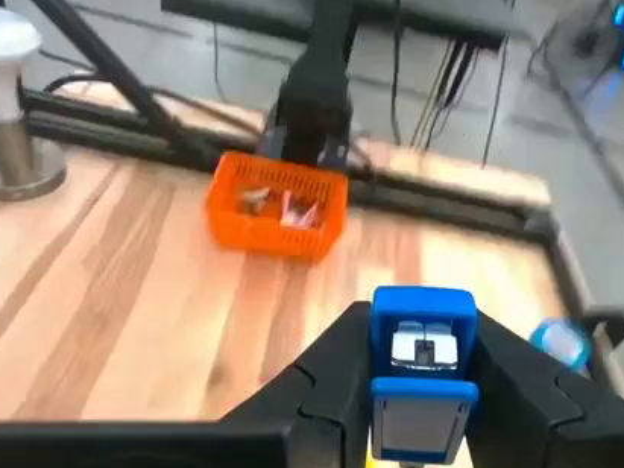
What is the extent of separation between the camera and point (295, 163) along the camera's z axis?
63.1 centimetres

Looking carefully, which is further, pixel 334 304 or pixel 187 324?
pixel 334 304

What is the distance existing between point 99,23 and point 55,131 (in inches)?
100.57

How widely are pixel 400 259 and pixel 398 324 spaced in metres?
0.534

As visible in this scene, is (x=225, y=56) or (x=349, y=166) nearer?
(x=349, y=166)

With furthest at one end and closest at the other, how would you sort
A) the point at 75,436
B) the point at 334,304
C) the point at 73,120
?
the point at 73,120 → the point at 334,304 → the point at 75,436

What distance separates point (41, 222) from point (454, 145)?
2.381 meters

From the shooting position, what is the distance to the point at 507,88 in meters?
3.382

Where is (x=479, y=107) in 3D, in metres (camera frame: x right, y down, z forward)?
(1.070, -0.811, 3.056)

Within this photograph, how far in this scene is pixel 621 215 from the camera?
242.0cm

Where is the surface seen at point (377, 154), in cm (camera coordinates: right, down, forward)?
(10.3, -12.4, 76.0)

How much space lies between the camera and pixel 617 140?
3108 mm

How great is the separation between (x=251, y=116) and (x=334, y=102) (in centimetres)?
24.1

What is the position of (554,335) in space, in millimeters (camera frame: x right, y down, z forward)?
(274, 114, 527)

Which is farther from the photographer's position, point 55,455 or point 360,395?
point 360,395

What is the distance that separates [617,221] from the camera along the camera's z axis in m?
2.372

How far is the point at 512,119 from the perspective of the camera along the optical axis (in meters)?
3.028

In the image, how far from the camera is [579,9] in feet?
12.525

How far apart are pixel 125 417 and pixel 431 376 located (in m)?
0.393

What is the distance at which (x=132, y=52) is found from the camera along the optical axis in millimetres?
2696

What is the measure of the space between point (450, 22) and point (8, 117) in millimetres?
774

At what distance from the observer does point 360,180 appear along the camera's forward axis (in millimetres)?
690

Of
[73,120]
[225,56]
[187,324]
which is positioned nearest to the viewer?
[187,324]
